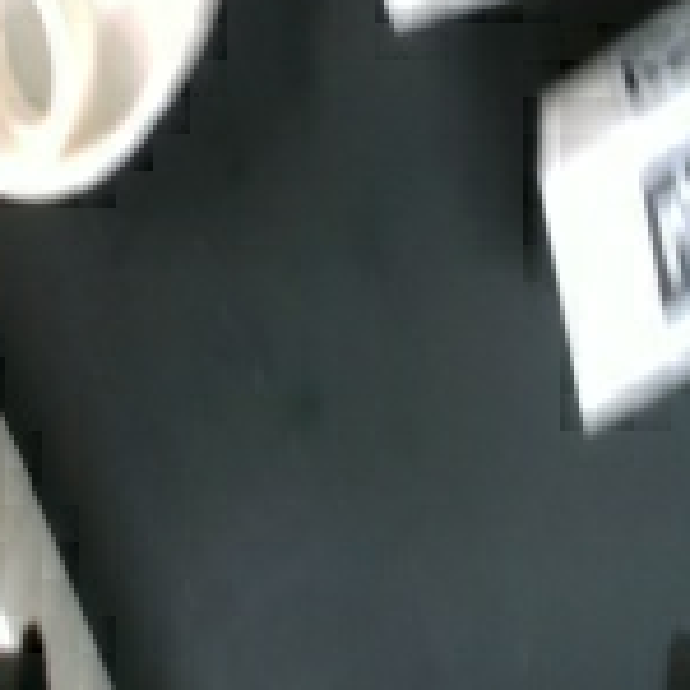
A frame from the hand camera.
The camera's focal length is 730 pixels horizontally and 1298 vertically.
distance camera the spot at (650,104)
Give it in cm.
17 cm.

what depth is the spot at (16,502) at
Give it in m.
0.22 m.

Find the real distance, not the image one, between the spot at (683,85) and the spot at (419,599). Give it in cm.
11 cm.

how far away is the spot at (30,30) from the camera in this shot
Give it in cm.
19 cm.

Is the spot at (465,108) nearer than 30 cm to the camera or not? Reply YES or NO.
YES.

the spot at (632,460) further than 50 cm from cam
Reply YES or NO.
NO.

